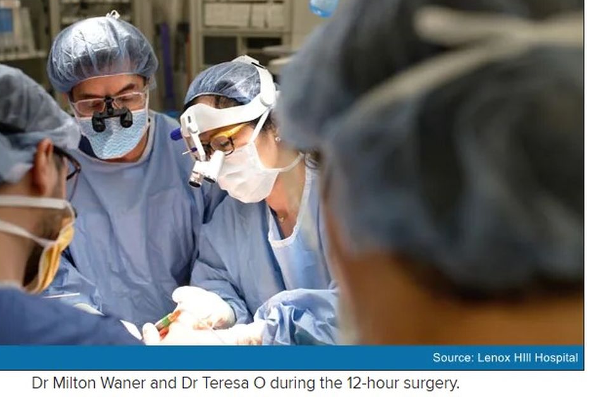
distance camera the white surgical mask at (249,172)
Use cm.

116.9 centimetres

